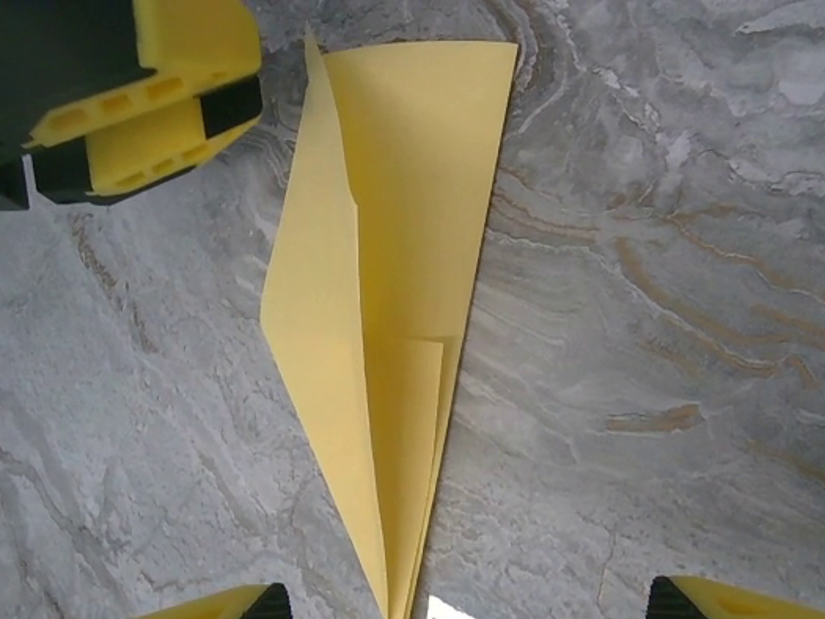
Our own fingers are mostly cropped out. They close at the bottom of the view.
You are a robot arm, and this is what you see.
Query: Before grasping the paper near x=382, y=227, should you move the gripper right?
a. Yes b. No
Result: b. No
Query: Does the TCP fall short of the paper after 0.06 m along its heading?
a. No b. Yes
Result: b. Yes
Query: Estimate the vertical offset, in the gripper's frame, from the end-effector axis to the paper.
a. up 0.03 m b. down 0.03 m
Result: a. up 0.03 m
